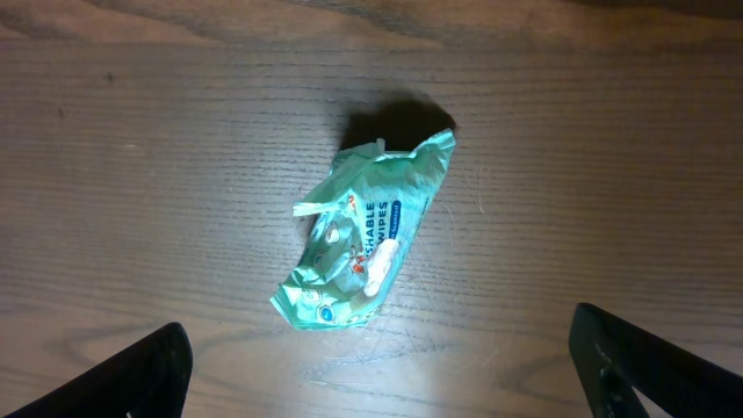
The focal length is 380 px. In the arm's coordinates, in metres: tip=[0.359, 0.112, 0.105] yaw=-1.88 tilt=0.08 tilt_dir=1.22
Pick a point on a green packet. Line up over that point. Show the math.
Green packet: at (369, 201)
Where the gripper would land: (383, 215)
Gap right in the image ≈ -0.005 m
Gap up in the image ≈ 0.007 m
Image right, in the arm's axes = (cos(yaw), sin(yaw)) = (cos(-1.88), sin(-1.88)) = (-0.304, -0.953)
Image up, in the arm's axes = (-sin(yaw), cos(yaw)) = (0.953, -0.304)
Move = gap right · image right + gap up · image up = -0.005 · (-0.304, -0.953) + 0.007 · (0.953, -0.304) = (0.008, 0.003) m
Target = tip + move = (0.359, 0.112) + (0.008, 0.003) = (0.367, 0.115) m
Length of the move = √(0.008² + 0.003²) = 0.009 m
Lined up to begin with (within 0.02 m)? 0.009 < 0.02, so yes
